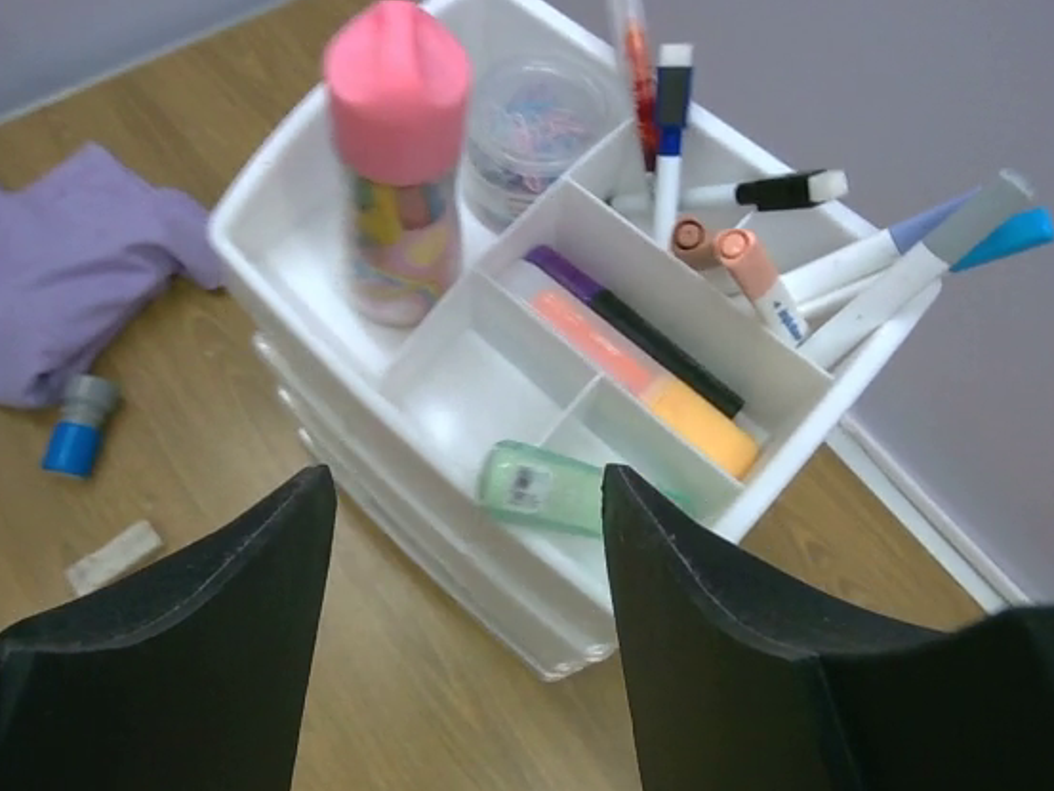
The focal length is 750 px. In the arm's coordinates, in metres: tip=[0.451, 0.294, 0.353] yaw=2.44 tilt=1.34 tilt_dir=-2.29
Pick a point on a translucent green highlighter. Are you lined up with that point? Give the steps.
Translucent green highlighter: pixel (536, 486)
Spot straight below the gripper: (446, 671)
Gap right in the image ≈ 0.027 m
Gap up in the image ≈ 0.033 m
Image right, in the arm's axes = (cos(yaw), sin(yaw)) = (cos(2.44), sin(2.44)) = (-0.764, 0.645)
Image up, in the arm's axes = (-sin(yaw), cos(yaw)) = (-0.645, -0.764)
Move = gap right * image right + gap up * image up = 0.027 * (-0.764, 0.645) + 0.033 * (-0.645, -0.764) = (-0.042, -0.008) m
Target = tip + move = (0.451, 0.294) + (-0.042, -0.008) = (0.409, 0.286) m
Distance to move = sqrt((-0.042)^2 + (-0.008)^2) = 0.043 m
Lined up (within 0.02 m)? 0.043 >= 0.02, so no
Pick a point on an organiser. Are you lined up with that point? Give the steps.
Organiser: pixel (405, 410)
Spot straight below the gripper: (446, 671)
Gap right in the image ≈ -0.019 m
Gap up in the image ≈ 0.073 m
Image right, in the arm's axes = (cos(yaw), sin(yaw)) = (cos(2.44), sin(2.44)) = (-0.764, 0.645)
Image up, in the arm's axes = (-sin(yaw), cos(yaw)) = (-0.645, -0.764)
Move = gap right * image right + gap up * image up = -0.019 * (-0.764, 0.645) + 0.073 * (-0.645, -0.764) = (-0.033, -0.068) m
Target = tip + move = (0.451, 0.294) + (-0.033, -0.068) = (0.418, 0.226) m
Distance to move = sqrt((-0.033)^2 + (-0.068)^2) = 0.076 m
Lined up (within 0.02 m)? 0.076 >= 0.02, so no
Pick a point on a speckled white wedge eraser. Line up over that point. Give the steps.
Speckled white wedge eraser: pixel (130, 542)
Spot straight below the gripper: (446, 671)
Gap right in the image ≈ -0.197 m
Gap up in the image ≈ 0.073 m
Image right, in the arm's axes = (cos(yaw), sin(yaw)) = (cos(2.44), sin(2.44)) = (-0.764, 0.645)
Image up, in the arm's axes = (-sin(yaw), cos(yaw)) = (-0.645, -0.764)
Move = gap right * image right + gap up * image up = -0.197 * (-0.764, 0.645) + 0.073 * (-0.645, -0.764) = (0.103, -0.183) m
Target = tip + move = (0.451, 0.294) + (0.103, -0.183) = (0.554, 0.111) m
Distance to move = sqrt(0.103^2 + (-0.183)^2) = 0.210 m
Lined up already (within 0.02 m)? 0.210 >= 0.02, so no
